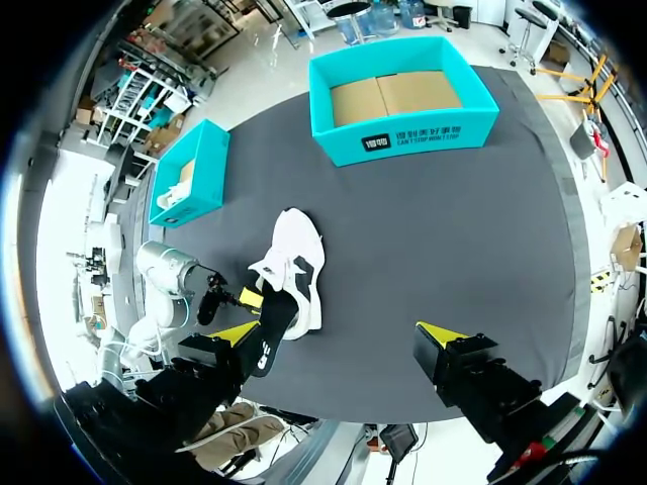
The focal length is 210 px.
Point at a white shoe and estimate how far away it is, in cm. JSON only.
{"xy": [290, 267], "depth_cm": 41.4}
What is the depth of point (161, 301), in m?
0.351
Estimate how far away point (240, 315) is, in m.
0.553
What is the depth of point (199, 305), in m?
0.335
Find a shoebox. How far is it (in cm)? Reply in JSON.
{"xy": [396, 96], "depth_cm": 44.8}
